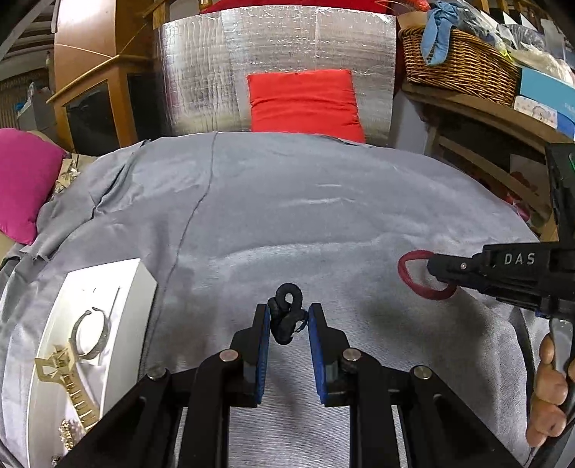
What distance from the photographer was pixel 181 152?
1.738ft

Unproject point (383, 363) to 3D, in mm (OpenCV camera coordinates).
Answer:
(82, 108, 166)

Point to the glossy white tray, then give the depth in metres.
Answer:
(106, 286), 0.216 metres

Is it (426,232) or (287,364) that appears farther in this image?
(426,232)

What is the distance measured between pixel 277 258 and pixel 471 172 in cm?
98.1

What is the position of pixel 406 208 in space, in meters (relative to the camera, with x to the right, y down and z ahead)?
(0.200, -0.045, 0.361)

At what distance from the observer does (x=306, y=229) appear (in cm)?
32.0

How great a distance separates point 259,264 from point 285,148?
43.8cm

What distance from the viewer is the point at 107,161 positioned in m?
0.492

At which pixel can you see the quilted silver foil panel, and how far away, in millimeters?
(271, 52), 729 millimeters

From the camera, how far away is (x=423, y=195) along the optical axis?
403 mm

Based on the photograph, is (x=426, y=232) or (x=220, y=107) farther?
(x=220, y=107)

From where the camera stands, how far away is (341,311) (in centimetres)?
21.3

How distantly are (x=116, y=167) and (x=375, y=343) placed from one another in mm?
673

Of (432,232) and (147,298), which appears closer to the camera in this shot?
(147,298)

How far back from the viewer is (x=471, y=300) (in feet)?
0.659

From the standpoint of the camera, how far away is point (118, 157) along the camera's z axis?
50.7cm

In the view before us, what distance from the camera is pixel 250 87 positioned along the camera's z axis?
0.787 metres

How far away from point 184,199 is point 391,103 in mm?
910
